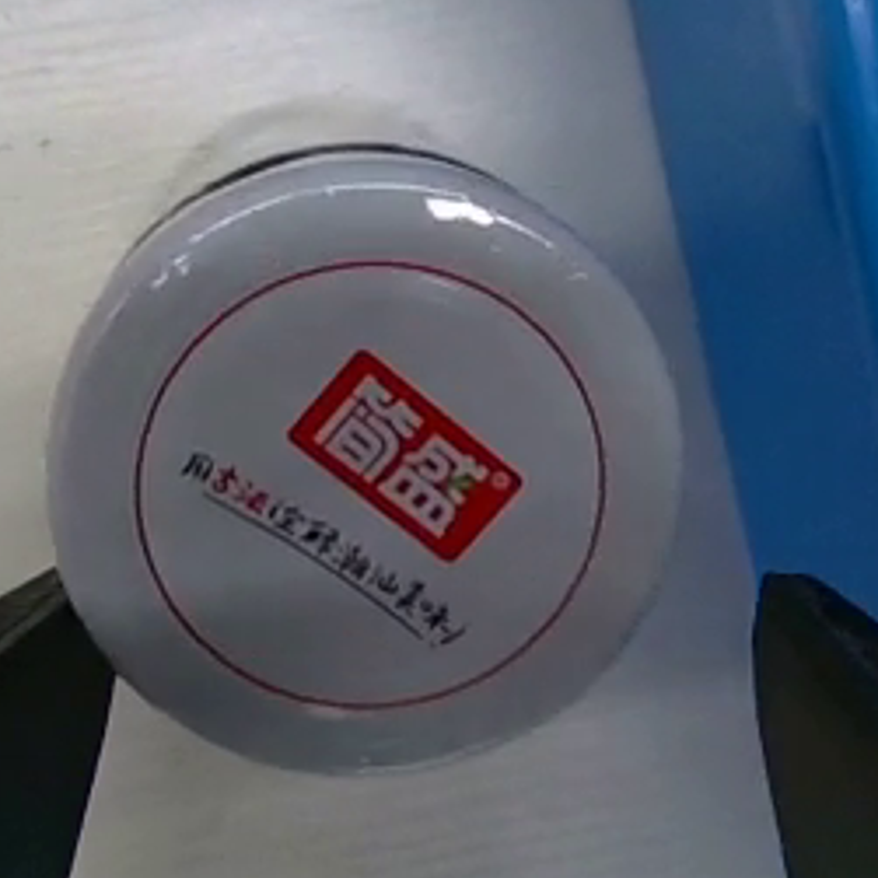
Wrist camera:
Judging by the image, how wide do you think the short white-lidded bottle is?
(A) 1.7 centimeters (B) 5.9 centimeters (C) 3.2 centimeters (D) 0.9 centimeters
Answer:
B
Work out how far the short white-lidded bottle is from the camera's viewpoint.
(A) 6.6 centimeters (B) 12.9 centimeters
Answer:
B
